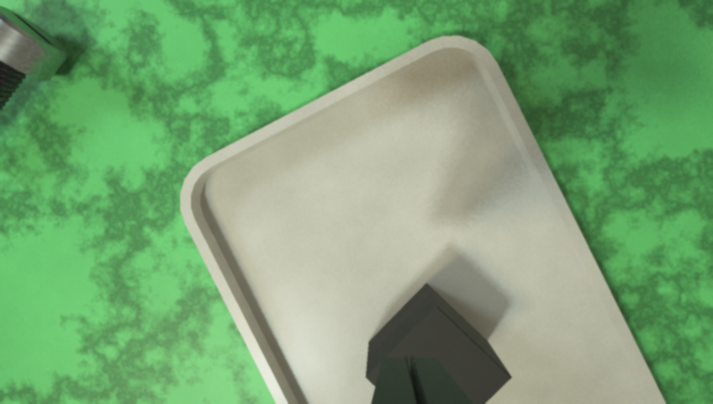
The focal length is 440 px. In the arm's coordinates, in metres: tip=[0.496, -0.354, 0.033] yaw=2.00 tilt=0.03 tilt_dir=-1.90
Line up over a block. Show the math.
Block: at (441, 341)
Where the gripper would land: (398, 298)
Gap right in the picture: about 0.013 m
Gap up in the picture: about -0.005 m
Picture right, in the arm's axes = (cos(yaw), sin(yaw)) = (cos(2.00), sin(2.00)) = (-0.416, 0.909)
Picture up, in the arm's axes = (-sin(yaw), cos(yaw)) = (-0.909, -0.416)
Move = gap right * picture right + gap up * picture up = 0.013 * (-0.416, 0.909) + (-0.005) * (-0.909, -0.416) = (-0.001, 0.014) m
New position = tip + move = (0.496, -0.354) + (-0.001, 0.014) = (0.495, -0.340) m
Distance to move = sqrt((-0.001)^2 + 0.014^2) = 0.014 m
Lined up to begin with (within 0.02 m)? 0.014 < 0.02, so yes
